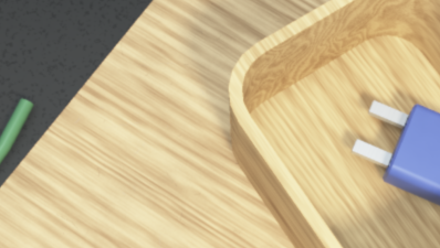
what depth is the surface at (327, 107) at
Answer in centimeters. 37.2
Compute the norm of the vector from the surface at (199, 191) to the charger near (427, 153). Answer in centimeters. 10.9
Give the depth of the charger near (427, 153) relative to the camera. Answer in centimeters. 34.2
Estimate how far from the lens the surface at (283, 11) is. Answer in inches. 15.6
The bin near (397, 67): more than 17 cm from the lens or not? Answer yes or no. yes
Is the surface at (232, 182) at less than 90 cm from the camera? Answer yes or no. yes
